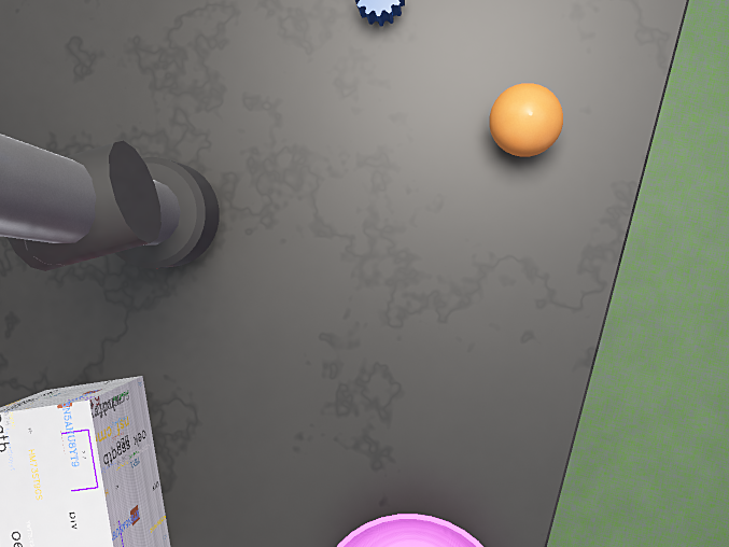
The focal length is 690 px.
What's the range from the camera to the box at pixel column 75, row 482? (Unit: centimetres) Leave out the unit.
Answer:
39.2
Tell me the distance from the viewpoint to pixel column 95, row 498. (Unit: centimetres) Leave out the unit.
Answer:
39.1
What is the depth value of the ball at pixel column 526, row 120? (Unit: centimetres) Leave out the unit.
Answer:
38.4
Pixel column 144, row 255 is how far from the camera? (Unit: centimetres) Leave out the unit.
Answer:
41.9
